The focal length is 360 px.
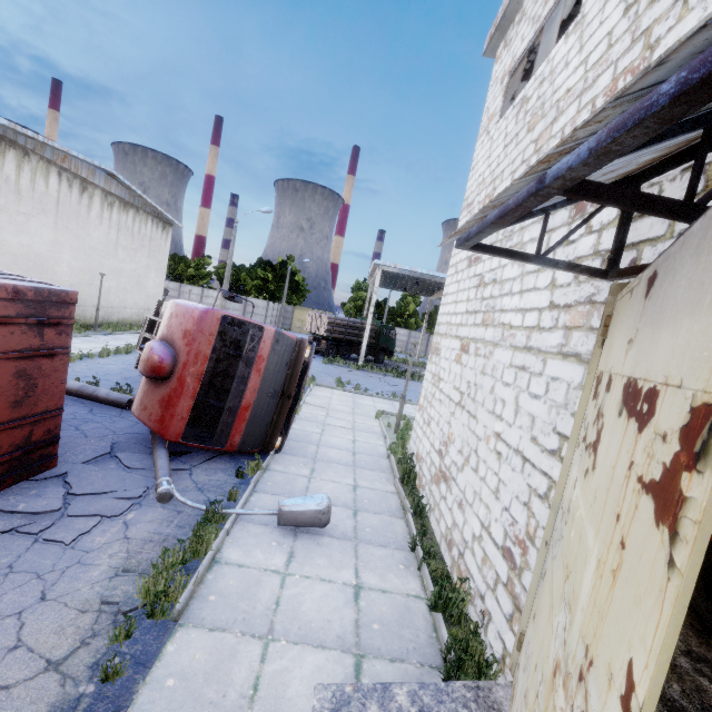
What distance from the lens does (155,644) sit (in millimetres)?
3590

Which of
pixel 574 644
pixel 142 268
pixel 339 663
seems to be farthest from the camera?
pixel 142 268

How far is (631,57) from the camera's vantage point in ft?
12.1

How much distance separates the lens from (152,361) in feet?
23.6

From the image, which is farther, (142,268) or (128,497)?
(142,268)

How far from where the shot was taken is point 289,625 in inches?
162

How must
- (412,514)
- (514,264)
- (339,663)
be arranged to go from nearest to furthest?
1. (339,663)
2. (514,264)
3. (412,514)

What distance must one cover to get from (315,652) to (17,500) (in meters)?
4.81

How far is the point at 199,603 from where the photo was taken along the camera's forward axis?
13.6ft

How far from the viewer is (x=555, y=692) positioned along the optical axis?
1.76 metres

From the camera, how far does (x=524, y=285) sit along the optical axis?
5027mm

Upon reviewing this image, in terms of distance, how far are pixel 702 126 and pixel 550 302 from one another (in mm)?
2669

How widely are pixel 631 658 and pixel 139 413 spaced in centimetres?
855

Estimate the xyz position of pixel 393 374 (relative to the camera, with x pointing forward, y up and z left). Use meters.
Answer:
(27.81, -1.43, -2.91)

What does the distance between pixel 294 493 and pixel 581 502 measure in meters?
5.70

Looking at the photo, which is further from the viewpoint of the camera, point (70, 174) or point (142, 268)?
point (142, 268)

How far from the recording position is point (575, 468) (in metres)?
3.00

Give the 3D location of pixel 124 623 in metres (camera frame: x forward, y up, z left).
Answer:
(3.47, -2.61, 2.26)

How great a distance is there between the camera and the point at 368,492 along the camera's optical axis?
774cm

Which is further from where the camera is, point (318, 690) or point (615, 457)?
point (318, 690)

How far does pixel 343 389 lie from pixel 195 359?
437 inches

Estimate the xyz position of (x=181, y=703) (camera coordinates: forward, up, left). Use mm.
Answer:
(3131, -3057, 1531)

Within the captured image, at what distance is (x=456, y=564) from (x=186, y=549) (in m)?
3.87
